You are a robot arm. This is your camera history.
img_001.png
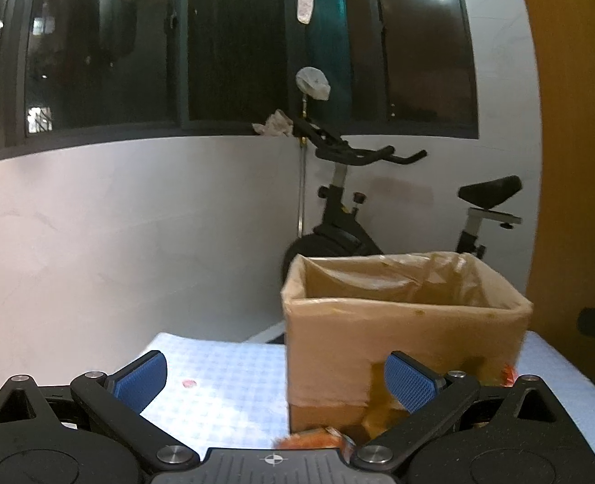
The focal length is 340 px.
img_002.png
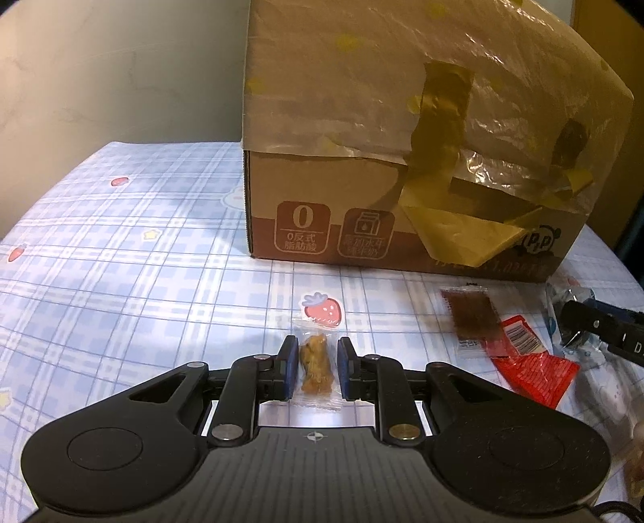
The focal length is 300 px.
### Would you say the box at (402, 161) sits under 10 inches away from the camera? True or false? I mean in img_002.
true

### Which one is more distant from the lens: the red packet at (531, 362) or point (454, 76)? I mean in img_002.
the red packet at (531, 362)

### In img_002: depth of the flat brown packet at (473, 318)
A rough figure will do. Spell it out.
eight inches

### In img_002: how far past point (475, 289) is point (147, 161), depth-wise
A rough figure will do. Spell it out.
five inches

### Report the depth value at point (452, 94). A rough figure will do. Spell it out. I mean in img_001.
forty-five inches

